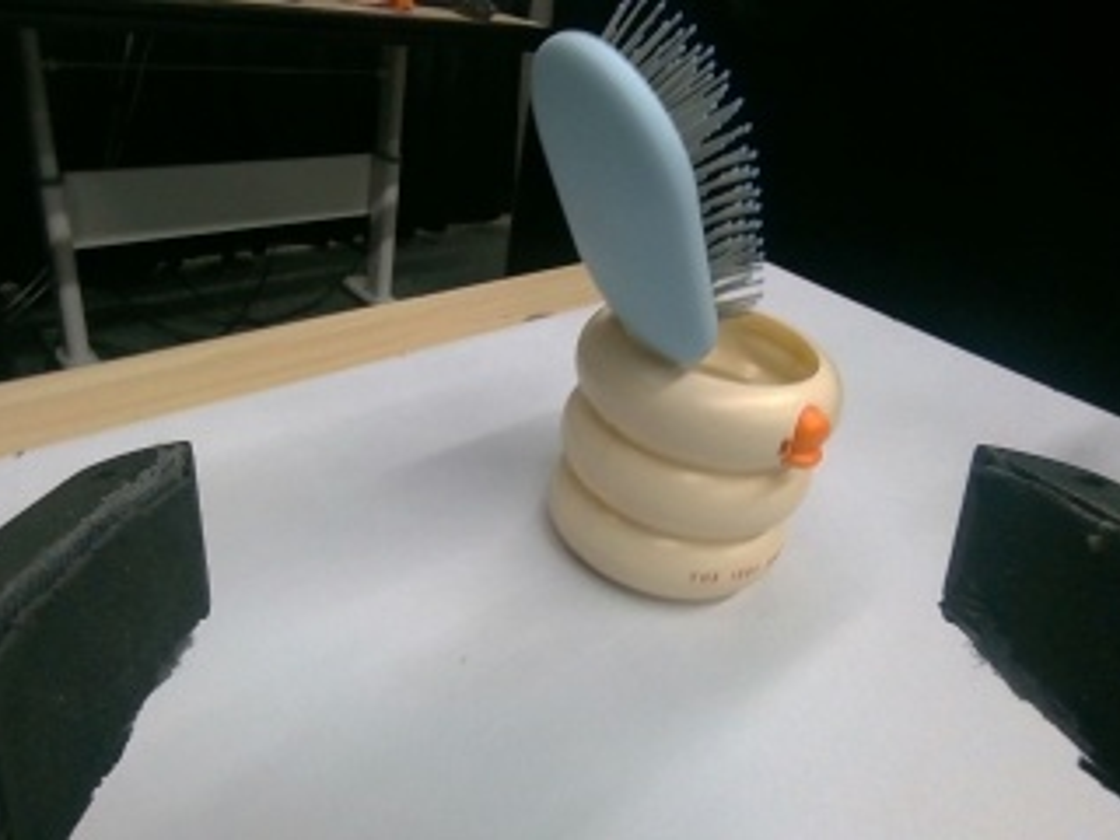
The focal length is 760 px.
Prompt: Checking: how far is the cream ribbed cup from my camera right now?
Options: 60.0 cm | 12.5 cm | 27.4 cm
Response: 27.4 cm

